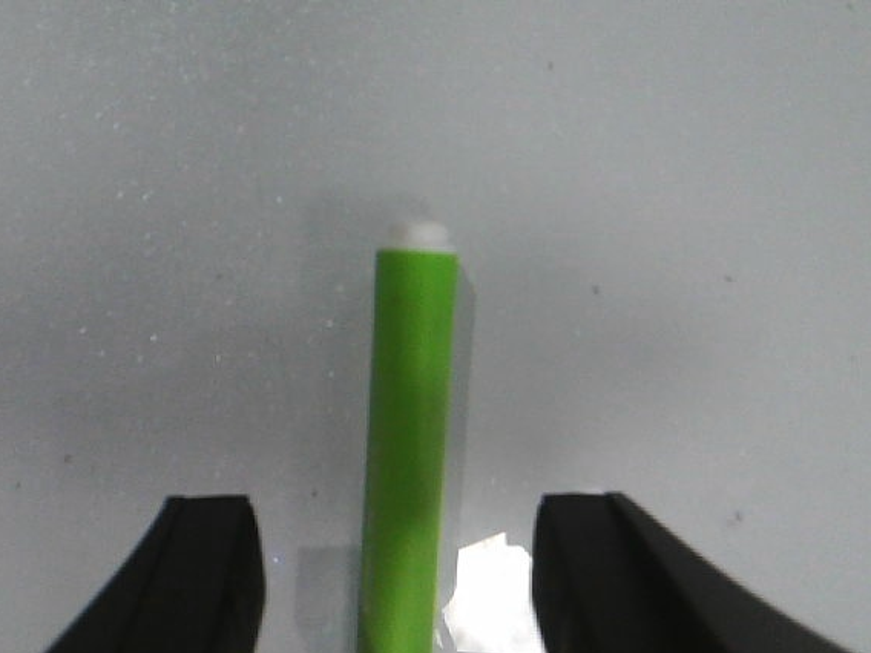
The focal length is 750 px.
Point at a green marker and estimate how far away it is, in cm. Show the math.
Location: (416, 269)
Opposite edges: (366, 477), (441, 481)
Apparent span = √((441 - 366)² + (481 - 477)²) = 75 px
True span ≈ 1.5 cm
Distance = focal length · true span / apparent span = 750 · 1.5 / 75 = 15.0 cm
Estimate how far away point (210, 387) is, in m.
0.158
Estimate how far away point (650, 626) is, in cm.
8.4
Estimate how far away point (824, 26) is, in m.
0.151
